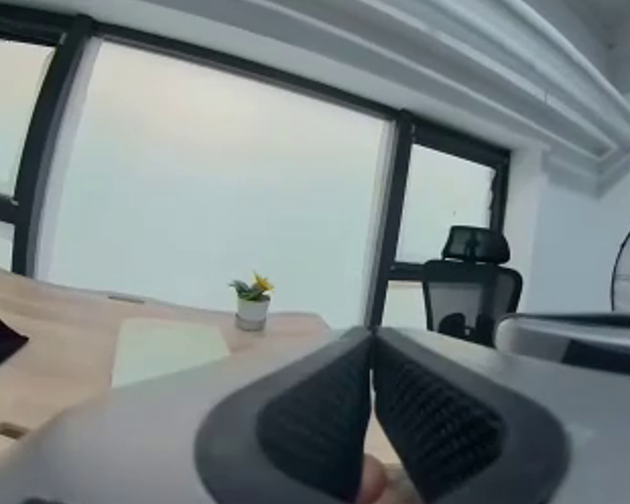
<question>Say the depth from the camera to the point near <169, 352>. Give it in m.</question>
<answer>Approx. 0.66 metres.</answer>
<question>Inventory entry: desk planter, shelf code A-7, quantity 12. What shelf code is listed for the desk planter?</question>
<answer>Shelf code A-7.</answer>
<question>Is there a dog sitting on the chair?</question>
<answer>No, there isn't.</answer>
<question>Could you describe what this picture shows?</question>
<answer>It shows a gripper's view of an office with a light wooden desk, a small potted plant, a black mesh chair and large bright windows.</answer>
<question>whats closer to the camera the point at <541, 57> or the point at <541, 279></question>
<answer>The point at <541, 57>.</answer>
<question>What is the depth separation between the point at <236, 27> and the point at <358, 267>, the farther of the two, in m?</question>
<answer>Approx. 0.69 metres.</answer>
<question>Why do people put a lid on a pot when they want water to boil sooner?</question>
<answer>A lid traps heat and steam, so the water warms up faster.</answer>
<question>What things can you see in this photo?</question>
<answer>I can see a desk with a small potted plant and a pale sheet on it, an office chair, large windows, pipes along the ceiling and the dark gripper fingers.</answer>
